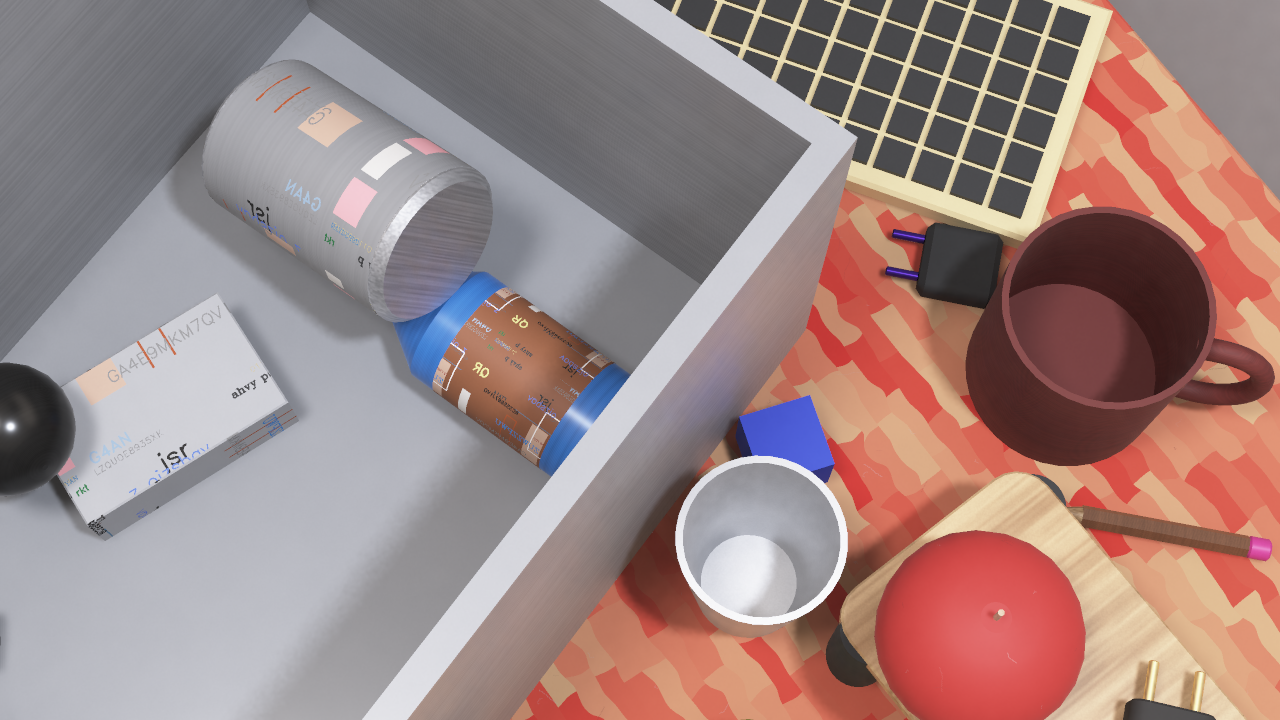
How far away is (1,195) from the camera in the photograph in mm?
824

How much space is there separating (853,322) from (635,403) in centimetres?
26.4

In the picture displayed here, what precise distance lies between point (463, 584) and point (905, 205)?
27.3 cm

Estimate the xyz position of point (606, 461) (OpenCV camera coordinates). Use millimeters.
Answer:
(-11, 35, 678)

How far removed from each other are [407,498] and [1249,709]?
38.5 centimetres

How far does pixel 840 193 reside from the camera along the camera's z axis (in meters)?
0.761

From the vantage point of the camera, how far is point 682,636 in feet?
2.889

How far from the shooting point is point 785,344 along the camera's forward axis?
2.933 feet

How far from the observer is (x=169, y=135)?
0.921 m

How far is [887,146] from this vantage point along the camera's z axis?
93.4 cm

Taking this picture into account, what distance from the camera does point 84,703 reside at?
0.867m

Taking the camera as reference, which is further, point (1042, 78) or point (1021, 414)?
point (1042, 78)

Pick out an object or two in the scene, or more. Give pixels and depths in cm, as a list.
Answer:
- mug [1099,338]: 92.0 cm
- box [167,416]: 87.4 cm

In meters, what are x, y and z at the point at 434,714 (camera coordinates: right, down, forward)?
(-0.072, 0.123, 0.690)

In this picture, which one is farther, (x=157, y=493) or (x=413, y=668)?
(x=157, y=493)

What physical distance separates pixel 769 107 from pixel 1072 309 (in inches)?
10.49

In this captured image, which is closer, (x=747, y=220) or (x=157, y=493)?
(x=747, y=220)

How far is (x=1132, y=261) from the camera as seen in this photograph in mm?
880
